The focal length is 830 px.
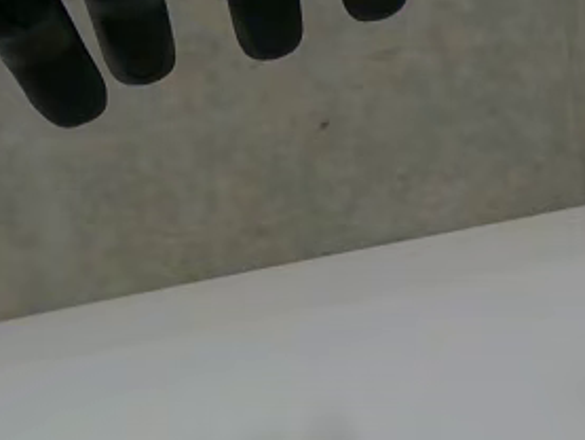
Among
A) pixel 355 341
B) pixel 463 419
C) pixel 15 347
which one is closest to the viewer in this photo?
pixel 463 419

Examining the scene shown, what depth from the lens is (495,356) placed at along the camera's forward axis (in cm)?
36.1

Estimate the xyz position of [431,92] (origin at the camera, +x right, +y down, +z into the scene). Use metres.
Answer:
(0.108, -0.097, 0.648)

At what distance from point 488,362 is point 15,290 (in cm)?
43.6

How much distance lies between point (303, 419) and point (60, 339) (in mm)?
281

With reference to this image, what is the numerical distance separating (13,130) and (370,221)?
273 millimetres

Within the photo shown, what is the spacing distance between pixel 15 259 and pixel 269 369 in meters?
0.327

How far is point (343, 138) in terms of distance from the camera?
2.144 ft

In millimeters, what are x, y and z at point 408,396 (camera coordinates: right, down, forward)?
(48, 73, 335)

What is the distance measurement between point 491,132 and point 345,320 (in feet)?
0.837

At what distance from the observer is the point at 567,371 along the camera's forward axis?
0.327m

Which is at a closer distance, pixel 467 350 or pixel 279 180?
pixel 467 350

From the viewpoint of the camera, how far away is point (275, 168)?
2.156 ft

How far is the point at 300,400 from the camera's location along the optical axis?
35.8 centimetres

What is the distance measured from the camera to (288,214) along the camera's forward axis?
0.663 m

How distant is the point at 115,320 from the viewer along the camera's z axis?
0.592 metres

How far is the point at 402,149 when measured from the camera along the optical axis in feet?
2.148

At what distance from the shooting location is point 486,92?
2.127ft

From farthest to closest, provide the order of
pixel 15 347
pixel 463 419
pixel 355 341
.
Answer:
pixel 15 347 → pixel 355 341 → pixel 463 419

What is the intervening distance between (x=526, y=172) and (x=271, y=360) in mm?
328

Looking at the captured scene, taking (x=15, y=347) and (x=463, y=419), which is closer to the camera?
(x=463, y=419)

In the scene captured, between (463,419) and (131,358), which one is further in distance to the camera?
(131,358)

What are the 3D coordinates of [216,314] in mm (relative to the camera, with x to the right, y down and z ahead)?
(-48, 62, 545)
